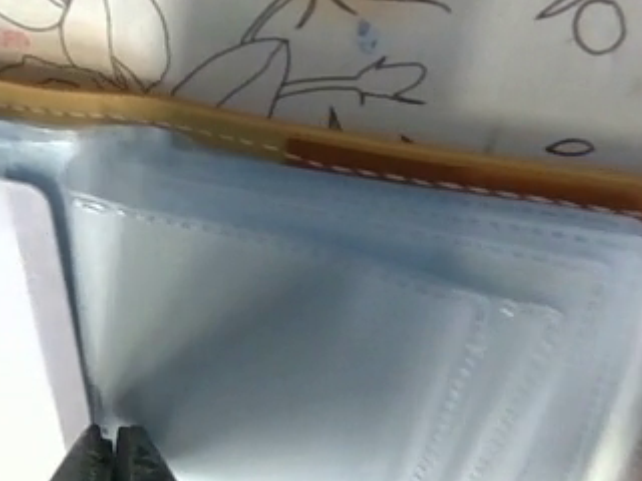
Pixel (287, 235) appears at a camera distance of 4.5 inches.
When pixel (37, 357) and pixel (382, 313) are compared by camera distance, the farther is pixel (37, 357).
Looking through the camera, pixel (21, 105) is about 4.6 inches away.
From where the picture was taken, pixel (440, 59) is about 4.0 inches away.
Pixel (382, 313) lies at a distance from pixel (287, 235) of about 0.6 inches.
